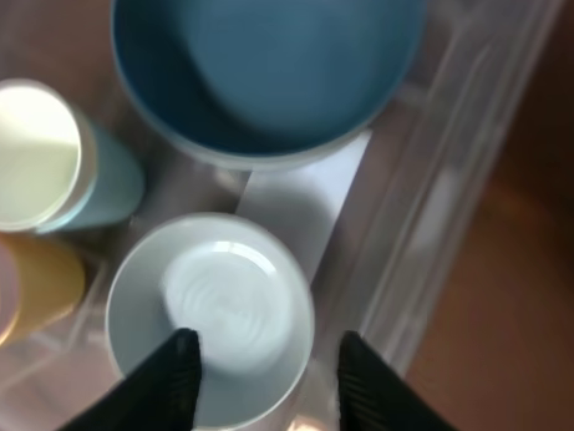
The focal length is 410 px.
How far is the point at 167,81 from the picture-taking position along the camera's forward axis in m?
0.254

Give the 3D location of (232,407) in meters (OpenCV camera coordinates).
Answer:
(-0.032, 0.112, 0.233)

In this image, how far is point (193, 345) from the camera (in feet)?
0.289

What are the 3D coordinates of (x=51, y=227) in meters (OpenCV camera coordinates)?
(-0.128, 0.006, 0.212)

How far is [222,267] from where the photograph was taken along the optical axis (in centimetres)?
27.7

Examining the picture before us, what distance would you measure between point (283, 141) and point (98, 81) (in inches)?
6.72

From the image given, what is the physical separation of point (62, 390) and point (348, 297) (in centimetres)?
22.9

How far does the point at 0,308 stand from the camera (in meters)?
0.201

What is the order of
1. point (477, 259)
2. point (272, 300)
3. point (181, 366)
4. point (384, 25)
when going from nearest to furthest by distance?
point (181, 366)
point (384, 25)
point (272, 300)
point (477, 259)

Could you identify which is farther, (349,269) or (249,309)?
(349,269)

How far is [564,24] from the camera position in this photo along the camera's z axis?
30.3 cm

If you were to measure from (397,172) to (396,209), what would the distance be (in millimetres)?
27

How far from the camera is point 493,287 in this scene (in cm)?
28.9

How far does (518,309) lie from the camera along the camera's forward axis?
0.287 meters

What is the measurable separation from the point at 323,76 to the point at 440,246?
0.144 meters

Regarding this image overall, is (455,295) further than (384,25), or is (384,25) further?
(455,295)

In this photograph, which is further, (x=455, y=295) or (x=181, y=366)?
(x=455, y=295)

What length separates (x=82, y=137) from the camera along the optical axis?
0.204 metres

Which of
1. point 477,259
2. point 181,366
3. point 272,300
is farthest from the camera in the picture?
point 477,259

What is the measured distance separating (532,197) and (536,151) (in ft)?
0.109

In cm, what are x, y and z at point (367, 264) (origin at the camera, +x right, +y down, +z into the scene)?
(5.8, 3.5, 29.4)

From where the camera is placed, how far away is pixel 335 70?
0.886ft

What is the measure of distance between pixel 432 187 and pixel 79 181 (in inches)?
9.15
